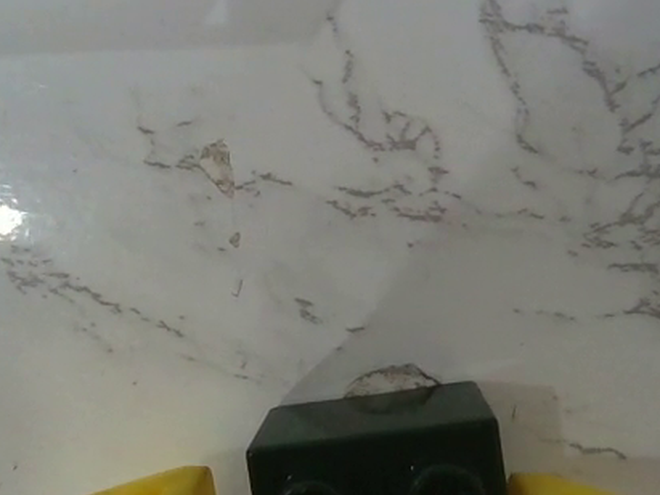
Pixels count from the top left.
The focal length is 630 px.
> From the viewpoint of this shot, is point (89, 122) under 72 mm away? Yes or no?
No.
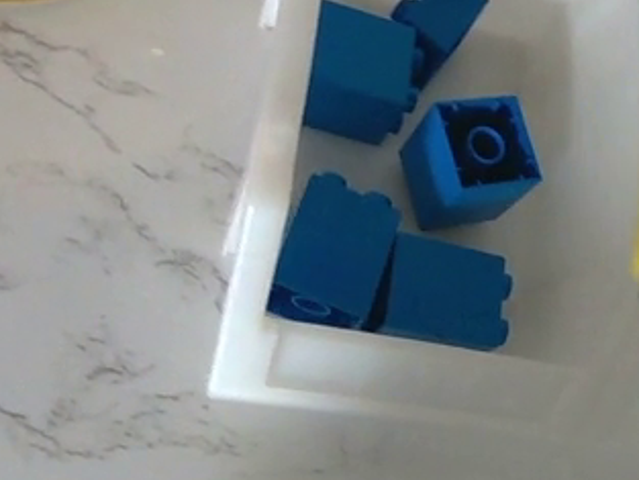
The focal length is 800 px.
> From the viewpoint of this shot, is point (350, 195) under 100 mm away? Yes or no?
No.
